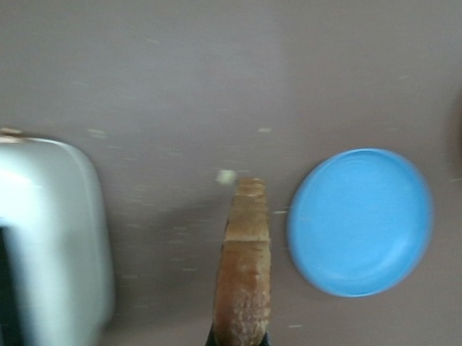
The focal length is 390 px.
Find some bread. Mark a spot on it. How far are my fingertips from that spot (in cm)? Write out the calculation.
Where the fingertips would meet: at (240, 333), depth ≈ 16.4 cm
Bread: at (243, 292), depth ≈ 13.5 cm
Forward = object depth − fingertip depth = 13.5 − 16.4 = -2.9 cm
Right of the fingertips ≈ 0.3 cm
Down from the fingertips ≈ -2.6 cm
Total distance = √(forward² + right² + down²) = √((-2.9)² + 0.3² + (-2.6)²) = 3.9 cm
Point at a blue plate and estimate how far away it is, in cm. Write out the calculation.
Location: (360, 217)
Opposite edges: (360, 149), (360, 295)
Size in pixels = 295 − 149 = 146 px
Physical size ≈ 19.9 cm
Depth = focal length × physical size ÷ size in pixels = 390 × 19.9 ÷ 146 = 53.2 cm
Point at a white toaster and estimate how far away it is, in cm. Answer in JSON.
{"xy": [23, 216], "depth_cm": 28.8}
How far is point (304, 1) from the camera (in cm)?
48.0
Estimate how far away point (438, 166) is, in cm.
55.6
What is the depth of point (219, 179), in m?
0.483
